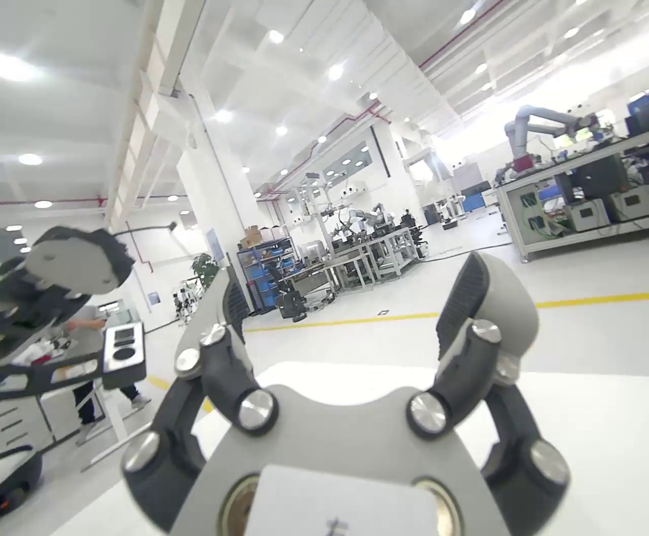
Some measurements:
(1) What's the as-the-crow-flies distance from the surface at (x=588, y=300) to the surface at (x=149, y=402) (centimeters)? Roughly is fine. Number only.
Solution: 419
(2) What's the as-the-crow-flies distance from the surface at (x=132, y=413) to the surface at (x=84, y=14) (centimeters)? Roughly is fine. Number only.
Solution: 717
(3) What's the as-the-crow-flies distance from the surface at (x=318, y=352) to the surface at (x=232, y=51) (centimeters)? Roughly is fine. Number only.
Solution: 785
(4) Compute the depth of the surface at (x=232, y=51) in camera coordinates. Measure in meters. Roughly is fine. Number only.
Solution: 6.03
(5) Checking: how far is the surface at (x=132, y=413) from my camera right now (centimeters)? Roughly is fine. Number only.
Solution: 238
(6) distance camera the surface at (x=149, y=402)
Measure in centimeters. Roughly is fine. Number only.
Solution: 253
